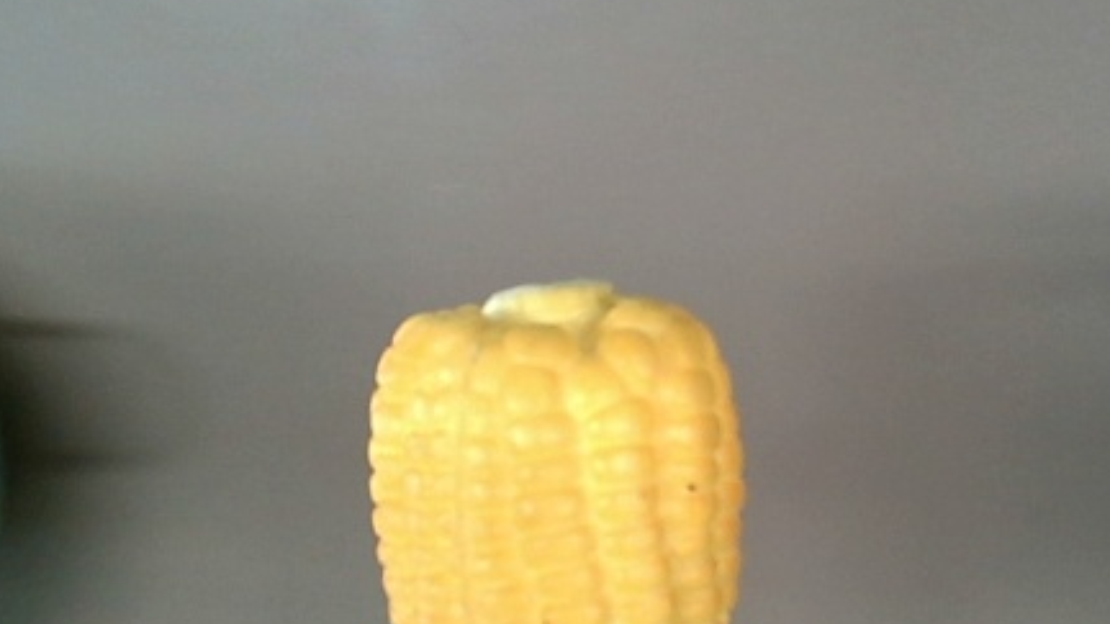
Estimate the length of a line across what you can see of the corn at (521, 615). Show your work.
Physical span ≈ 4.3 cm
Opposite edges: (391, 615), (731, 615)
Apparent span = 731 − 391 = 340 px
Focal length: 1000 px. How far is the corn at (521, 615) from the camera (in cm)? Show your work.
Distance = focal length × physical span ÷ apparent span = 1000 × 4.3 ÷ 340 = 12.6 cm
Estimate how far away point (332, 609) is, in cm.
46.9
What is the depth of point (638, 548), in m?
0.118
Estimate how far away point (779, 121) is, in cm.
37.5
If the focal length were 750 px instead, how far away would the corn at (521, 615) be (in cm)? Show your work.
Distance = focal length × physical span ÷ apparent span = 750 × 4.3 ÷ 340 = 9.5 cm
